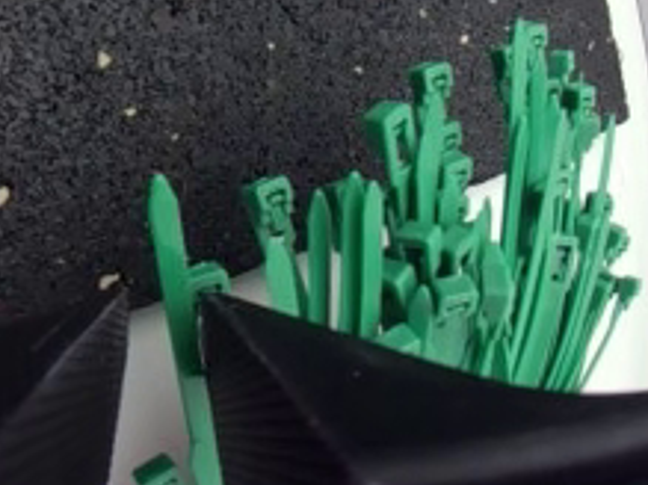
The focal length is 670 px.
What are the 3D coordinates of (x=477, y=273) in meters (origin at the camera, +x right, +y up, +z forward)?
(0.031, -0.007, 0.132)

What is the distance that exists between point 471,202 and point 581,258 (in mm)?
104

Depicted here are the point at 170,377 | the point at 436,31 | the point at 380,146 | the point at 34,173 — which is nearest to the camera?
the point at 380,146

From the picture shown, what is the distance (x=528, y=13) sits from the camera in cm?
29.1

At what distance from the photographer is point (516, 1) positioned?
0.285 metres

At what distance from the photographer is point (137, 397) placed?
19.7 cm

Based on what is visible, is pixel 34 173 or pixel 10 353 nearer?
pixel 10 353

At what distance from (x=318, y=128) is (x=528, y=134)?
85mm

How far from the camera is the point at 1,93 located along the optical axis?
0.153 m

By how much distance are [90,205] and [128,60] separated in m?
0.042

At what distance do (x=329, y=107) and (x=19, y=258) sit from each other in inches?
4.37

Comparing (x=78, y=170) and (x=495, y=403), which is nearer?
(x=495, y=403)

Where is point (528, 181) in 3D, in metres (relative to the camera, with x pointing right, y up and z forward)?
(0.048, 0.012, 0.151)

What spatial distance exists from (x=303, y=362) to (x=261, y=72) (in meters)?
0.146

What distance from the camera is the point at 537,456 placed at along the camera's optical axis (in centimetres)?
4.5

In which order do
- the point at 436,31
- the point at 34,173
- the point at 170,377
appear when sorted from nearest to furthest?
the point at 34,173, the point at 170,377, the point at 436,31

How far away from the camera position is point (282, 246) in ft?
0.433

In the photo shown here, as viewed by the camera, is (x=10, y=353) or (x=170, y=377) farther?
(x=170, y=377)

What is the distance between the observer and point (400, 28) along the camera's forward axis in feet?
0.782

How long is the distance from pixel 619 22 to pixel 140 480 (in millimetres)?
392

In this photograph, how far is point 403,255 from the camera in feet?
0.413

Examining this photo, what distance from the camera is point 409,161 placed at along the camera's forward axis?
0.410 feet

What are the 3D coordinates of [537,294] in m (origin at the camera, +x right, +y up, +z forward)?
(0.053, -0.014, 0.160)
